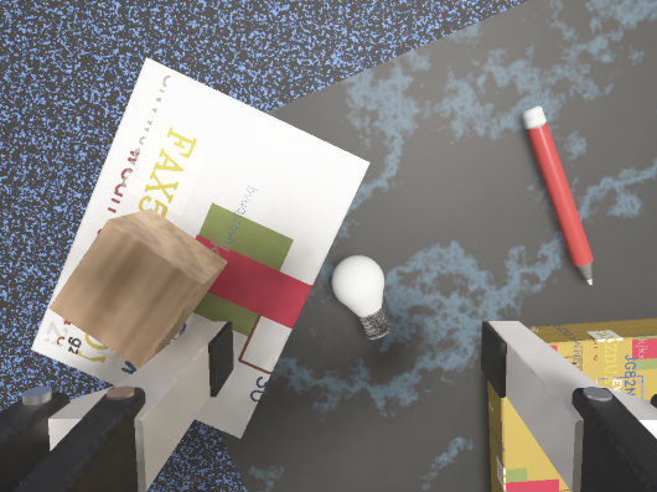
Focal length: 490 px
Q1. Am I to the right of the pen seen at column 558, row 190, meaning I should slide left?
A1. Nope

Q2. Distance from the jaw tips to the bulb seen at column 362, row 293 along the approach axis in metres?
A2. 0.072 m

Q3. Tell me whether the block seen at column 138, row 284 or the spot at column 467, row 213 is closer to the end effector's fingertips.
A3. The block seen at column 138, row 284

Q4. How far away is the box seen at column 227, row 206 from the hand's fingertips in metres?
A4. 0.054 m

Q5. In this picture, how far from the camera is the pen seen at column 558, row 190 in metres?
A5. 0.221 m

